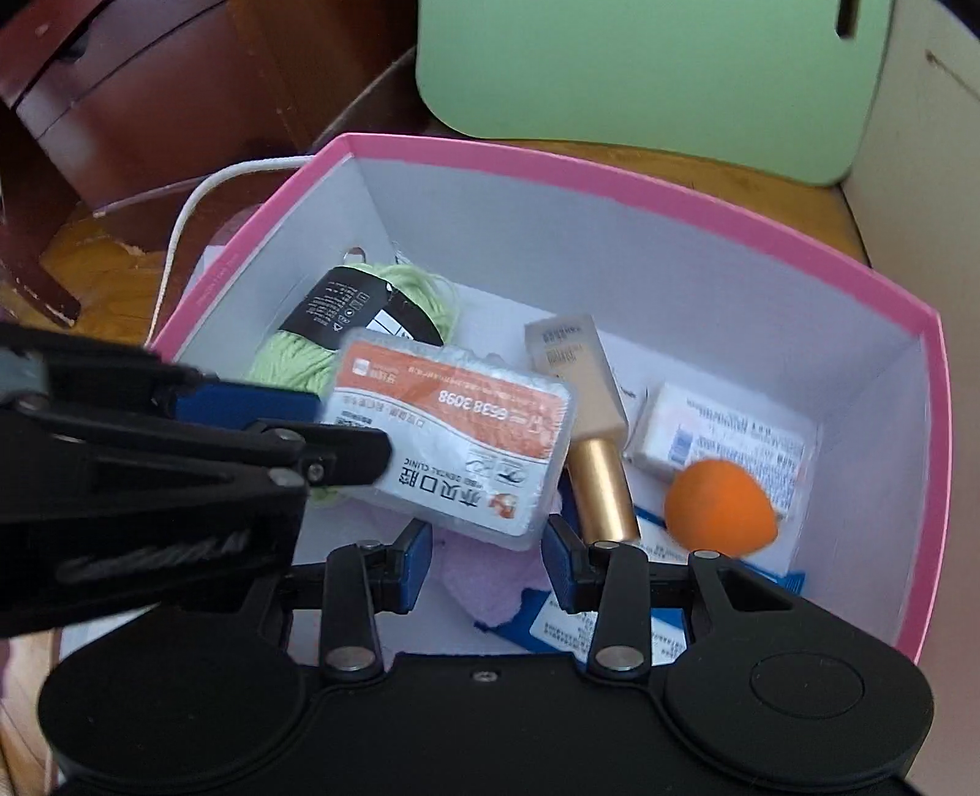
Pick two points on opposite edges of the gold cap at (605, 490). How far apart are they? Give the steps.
Actual size: about 2.2 cm
Edge pixels: (575, 497), (628, 486)
Size in the image = sqrt((628 - 575)^2 + (497 - 486)^2) = 54 px
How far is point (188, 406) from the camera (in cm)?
11.7
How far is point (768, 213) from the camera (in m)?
0.27
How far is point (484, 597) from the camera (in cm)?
16.5
